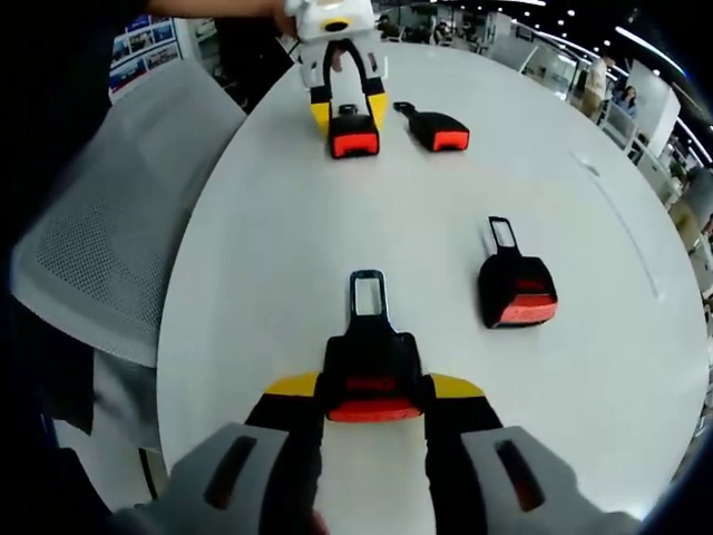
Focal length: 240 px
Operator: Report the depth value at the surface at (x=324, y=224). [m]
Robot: Along the camera's viewing axis, the surface at (x=324, y=224) is 0.178 metres out.
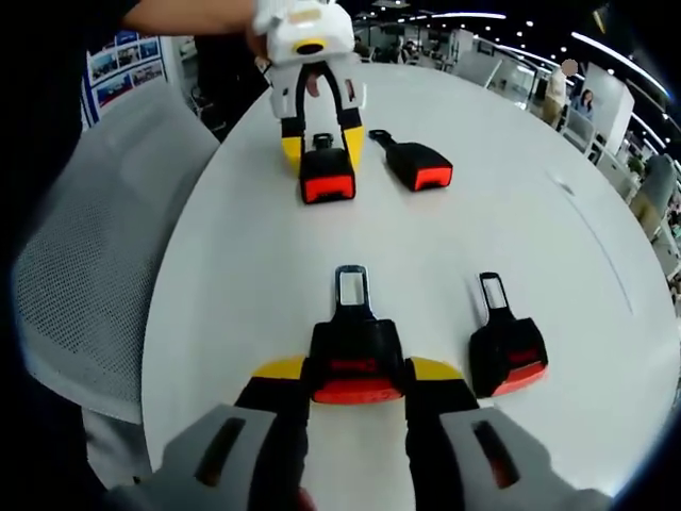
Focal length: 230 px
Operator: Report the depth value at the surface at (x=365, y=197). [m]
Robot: Along the camera's viewing axis, the surface at (x=365, y=197) is 0.209 metres out.
